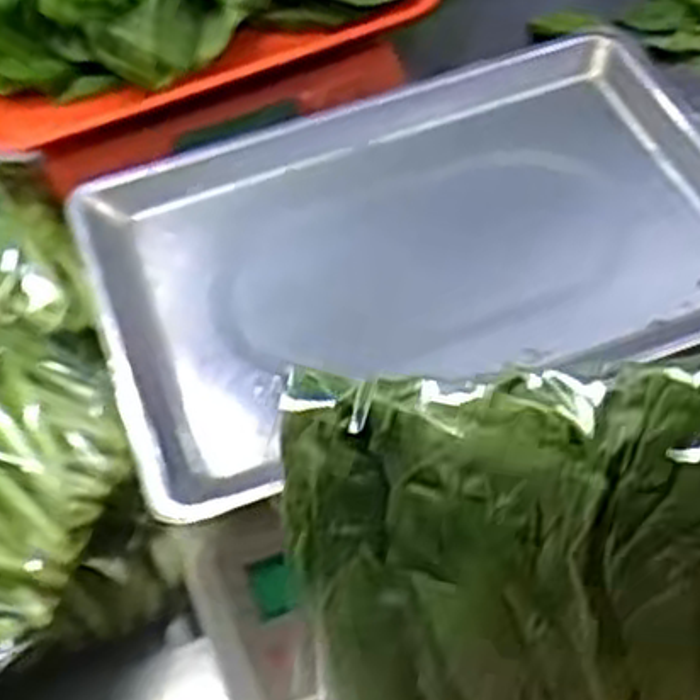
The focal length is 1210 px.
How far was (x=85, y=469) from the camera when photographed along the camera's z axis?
58.5 centimetres

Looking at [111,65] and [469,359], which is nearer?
[469,359]

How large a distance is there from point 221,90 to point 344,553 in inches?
16.81

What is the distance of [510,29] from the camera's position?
1.032m

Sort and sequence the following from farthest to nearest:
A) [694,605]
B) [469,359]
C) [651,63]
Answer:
1. [651,63]
2. [469,359]
3. [694,605]

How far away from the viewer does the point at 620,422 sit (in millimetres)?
402

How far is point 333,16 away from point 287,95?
0.206 feet

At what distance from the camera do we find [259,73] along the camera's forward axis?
30.28 inches

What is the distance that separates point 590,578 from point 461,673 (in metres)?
0.062

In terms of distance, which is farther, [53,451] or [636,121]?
[636,121]

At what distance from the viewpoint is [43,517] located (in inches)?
22.07

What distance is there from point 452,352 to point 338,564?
0.729 ft

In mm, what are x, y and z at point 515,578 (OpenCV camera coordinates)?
(55, 77, 402)

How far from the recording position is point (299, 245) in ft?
2.279

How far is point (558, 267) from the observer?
0.650 meters

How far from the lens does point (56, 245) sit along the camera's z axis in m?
0.737

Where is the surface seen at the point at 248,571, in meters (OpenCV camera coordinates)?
(-0.047, 0.104, 0.567)

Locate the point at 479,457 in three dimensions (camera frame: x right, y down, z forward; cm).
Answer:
(4.4, 3.6, 40.3)

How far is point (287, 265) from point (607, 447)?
1.052ft

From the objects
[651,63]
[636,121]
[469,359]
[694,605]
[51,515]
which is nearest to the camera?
[694,605]

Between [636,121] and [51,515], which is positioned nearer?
[51,515]

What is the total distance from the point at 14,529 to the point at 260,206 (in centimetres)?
24.1

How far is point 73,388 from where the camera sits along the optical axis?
2.071 ft
